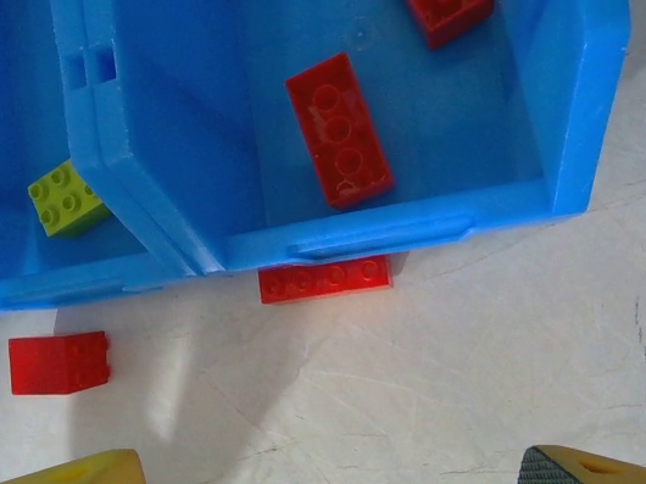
Given the gripper's current pointing direction, how far ahead of the fingertips is the point at (324, 278)? (in millimetres) Just the number.
139
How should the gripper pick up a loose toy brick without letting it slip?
Grip it squarely by opposite sides.
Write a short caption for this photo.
Toy bricks in and around blue bins
How far must I translate sideways so my jaws align with the point at (324, 278)? (in millimetres) Just the number. Positive means right.
-2
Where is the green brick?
The green brick is inside a blue bin.
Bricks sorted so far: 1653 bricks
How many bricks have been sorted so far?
1653 bricks
